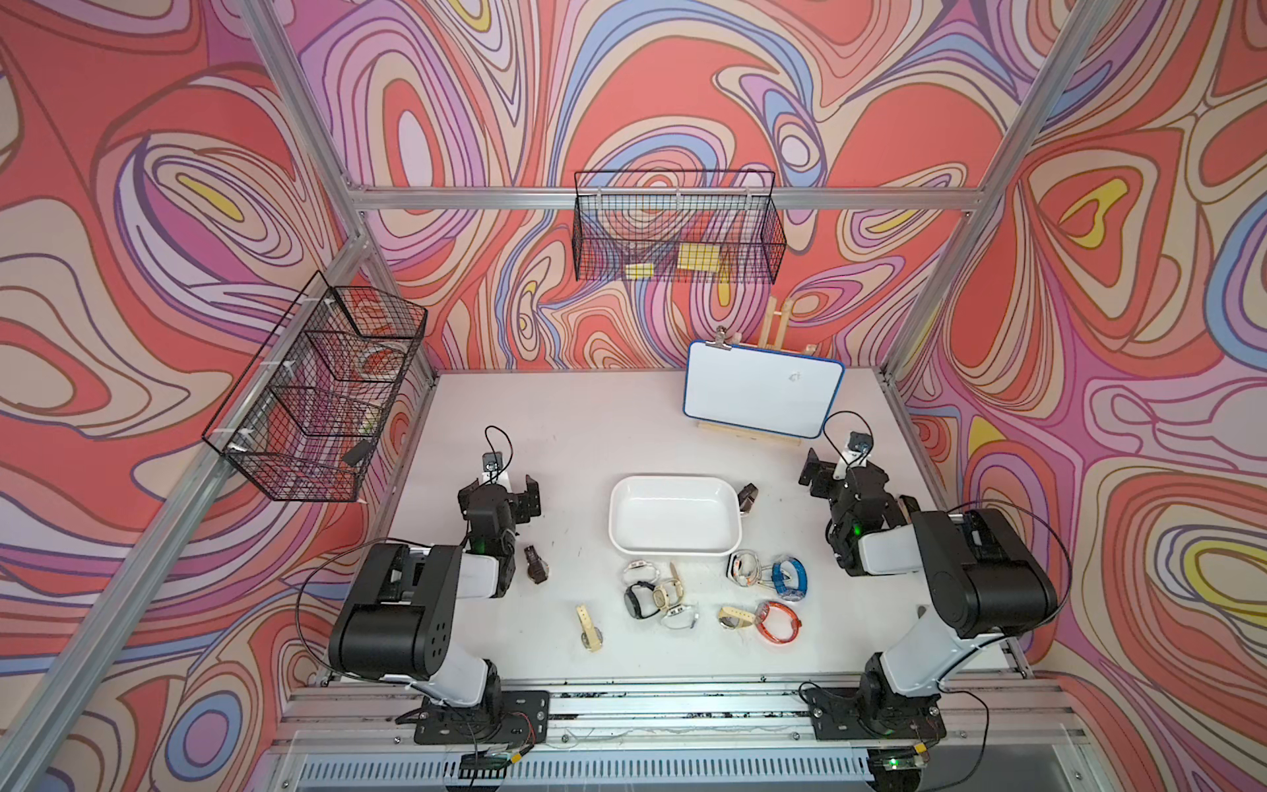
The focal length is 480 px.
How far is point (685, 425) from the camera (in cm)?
109.6
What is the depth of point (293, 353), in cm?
73.5
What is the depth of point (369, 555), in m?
0.508
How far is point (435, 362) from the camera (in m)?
1.235
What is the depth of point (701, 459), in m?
1.081
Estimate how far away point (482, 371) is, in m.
1.268
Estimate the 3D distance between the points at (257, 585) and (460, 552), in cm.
43.1
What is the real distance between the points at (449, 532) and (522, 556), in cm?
16.2
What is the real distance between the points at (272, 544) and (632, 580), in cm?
57.9
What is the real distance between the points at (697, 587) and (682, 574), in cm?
3.8
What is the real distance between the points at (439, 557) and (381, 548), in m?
0.067
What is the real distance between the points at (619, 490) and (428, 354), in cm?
64.2
